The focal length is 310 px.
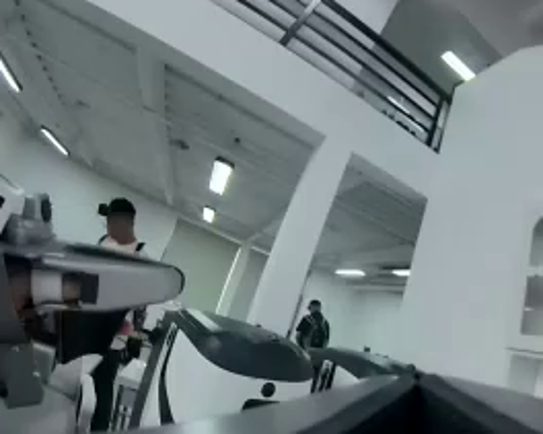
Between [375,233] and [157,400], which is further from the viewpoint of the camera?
[375,233]

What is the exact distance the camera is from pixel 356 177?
103.81 inches

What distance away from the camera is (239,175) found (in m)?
3.917

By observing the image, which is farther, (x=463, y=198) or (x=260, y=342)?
(x=463, y=198)

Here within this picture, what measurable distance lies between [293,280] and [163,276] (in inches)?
67.08

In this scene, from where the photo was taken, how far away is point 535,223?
0.967 meters

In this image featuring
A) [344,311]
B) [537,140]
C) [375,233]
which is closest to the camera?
[537,140]

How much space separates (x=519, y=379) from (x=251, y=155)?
3.098 m

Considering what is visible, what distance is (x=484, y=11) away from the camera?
3.085 m

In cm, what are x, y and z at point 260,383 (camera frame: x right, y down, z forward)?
(-7.1, 54.8, 102.8)

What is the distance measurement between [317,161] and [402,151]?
0.747 metres

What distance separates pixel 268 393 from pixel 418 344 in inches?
44.93

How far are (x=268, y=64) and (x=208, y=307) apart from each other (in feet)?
17.699

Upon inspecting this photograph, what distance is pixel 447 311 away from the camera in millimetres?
1570

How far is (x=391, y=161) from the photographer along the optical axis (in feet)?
7.342

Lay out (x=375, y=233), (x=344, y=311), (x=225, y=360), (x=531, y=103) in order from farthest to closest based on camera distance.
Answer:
(x=344, y=311)
(x=375, y=233)
(x=531, y=103)
(x=225, y=360)

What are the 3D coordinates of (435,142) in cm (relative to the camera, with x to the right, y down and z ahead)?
(145.7, -72.1, 257.3)

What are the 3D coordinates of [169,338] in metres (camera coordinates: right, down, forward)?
(-0.407, 0.444, 1.236)

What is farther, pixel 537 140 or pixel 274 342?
pixel 537 140

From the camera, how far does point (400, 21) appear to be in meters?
3.567

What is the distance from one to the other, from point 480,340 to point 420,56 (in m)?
4.170

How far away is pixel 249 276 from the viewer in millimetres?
6698

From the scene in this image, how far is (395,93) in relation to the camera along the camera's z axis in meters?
2.600
